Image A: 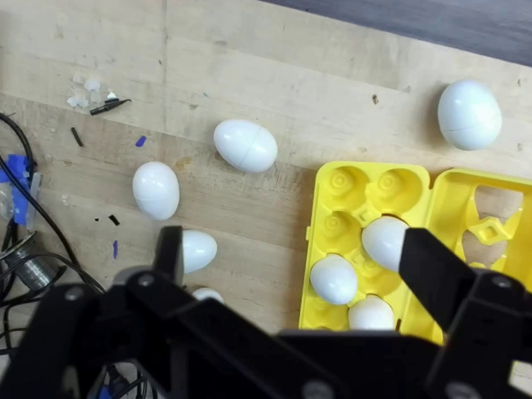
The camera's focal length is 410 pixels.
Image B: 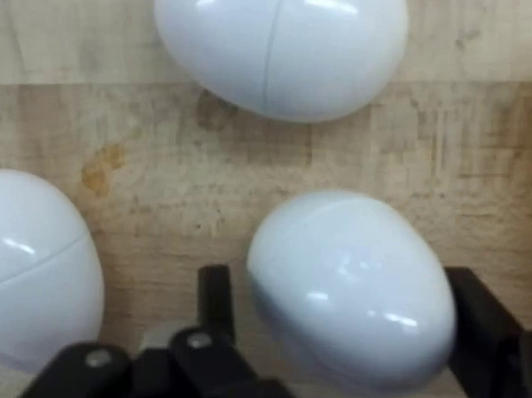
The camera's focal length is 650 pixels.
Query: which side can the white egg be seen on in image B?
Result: right
